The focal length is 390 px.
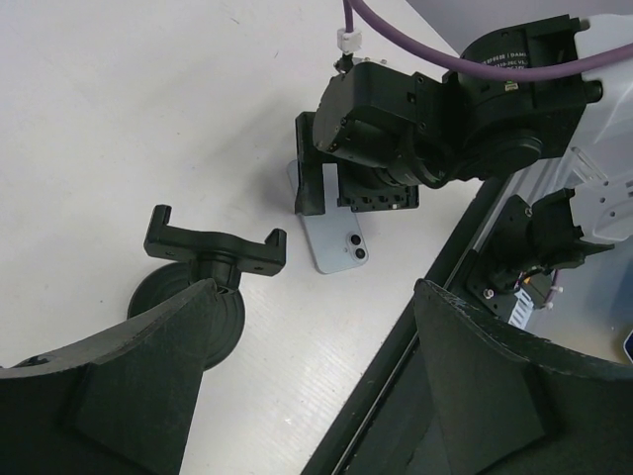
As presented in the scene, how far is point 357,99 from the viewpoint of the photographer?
24.8 centimetres

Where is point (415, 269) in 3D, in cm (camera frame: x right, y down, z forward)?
(12.7, 3.4, 51.1)

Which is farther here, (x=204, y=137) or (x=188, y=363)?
(x=204, y=137)

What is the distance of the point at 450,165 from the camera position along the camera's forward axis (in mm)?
279

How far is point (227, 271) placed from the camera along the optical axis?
0.22 meters

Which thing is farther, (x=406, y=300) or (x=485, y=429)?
(x=406, y=300)

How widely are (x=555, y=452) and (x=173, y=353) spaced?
0.296ft

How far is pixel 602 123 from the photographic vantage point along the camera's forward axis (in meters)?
0.23

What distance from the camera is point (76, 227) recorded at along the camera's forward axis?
0.38 m

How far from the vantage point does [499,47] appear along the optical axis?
241 millimetres

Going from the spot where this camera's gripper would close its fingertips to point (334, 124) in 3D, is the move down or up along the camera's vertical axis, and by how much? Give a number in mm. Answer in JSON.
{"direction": "up", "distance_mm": 101}

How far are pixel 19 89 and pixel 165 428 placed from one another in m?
0.44

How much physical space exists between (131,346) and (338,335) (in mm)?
378

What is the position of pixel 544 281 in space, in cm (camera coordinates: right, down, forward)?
(34.3, 5.7, 58.6)

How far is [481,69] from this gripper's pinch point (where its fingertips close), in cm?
17.7

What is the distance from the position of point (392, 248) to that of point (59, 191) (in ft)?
1.24

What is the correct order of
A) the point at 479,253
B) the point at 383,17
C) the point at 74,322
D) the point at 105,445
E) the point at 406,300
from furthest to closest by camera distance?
the point at 383,17, the point at 479,253, the point at 406,300, the point at 74,322, the point at 105,445

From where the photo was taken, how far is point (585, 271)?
634mm

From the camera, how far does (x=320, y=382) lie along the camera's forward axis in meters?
0.43

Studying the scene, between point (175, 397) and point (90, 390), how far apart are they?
0.141ft

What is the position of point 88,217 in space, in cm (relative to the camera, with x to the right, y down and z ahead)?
(-22.9, -2.6, 38.2)

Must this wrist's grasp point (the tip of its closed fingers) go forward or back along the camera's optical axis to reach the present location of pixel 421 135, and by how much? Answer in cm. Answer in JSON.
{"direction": "forward", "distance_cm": 11.2}

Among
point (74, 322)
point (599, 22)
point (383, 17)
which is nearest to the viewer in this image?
point (599, 22)

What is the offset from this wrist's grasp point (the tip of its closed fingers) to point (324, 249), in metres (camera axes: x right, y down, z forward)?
(0.008, -0.010, 0.317)

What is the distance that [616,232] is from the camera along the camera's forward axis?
1.316ft

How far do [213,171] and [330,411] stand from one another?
297 mm

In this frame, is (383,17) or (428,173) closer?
(428,173)
